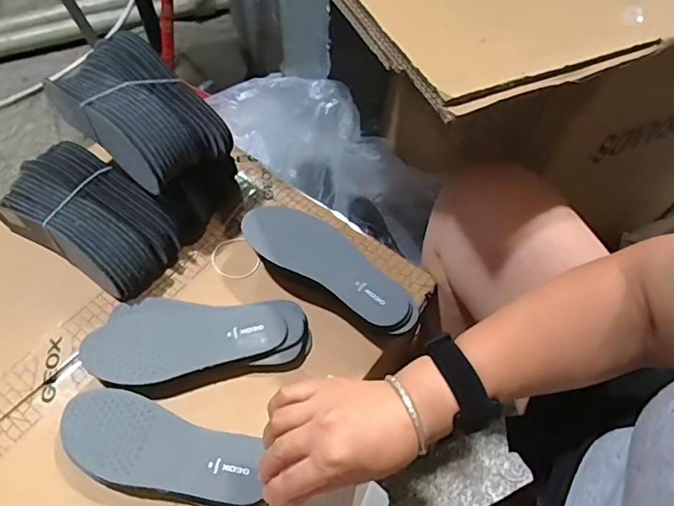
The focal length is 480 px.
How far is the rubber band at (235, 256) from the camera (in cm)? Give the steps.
Opposite edges: (221, 243), (248, 277)
True size ≈ 5.0 cm
Apparent size = √((248 - 221)² + (277 - 243)²) = 43 px
Distance = focal length × true size / apparent size = 480 × 5.0 / 43 = 55.8 cm
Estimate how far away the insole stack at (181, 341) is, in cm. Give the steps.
Opposite edges: (80, 362), (305, 315)
True size ≈ 22.8 cm
Apparent size = √((305 - 80)² + (362 - 315)²) = 230 px
Distance = focal length × true size / apparent size = 480 × 22.8 / 230 = 47.6 cm
